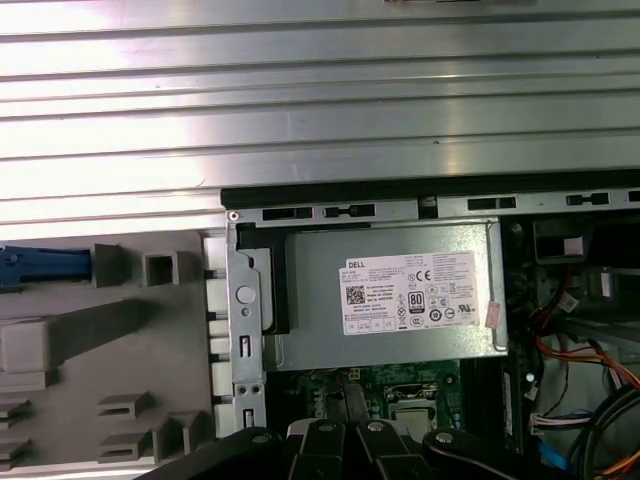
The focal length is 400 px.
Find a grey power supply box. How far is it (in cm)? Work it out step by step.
Position in the image: (400, 296)
Edge pixels: (379, 228), (389, 363)
Size in the image = sqrt((389 - 379)^2 + (363 - 228)^2) = 135 px
Actual size: about 7.6 cm
Distance from the camera = focal length * actual size / size in the image = 400 * 7.6 / 135 = 22.5 cm
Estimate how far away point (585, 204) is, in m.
0.217
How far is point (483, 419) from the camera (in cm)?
35.3
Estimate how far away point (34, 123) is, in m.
0.378
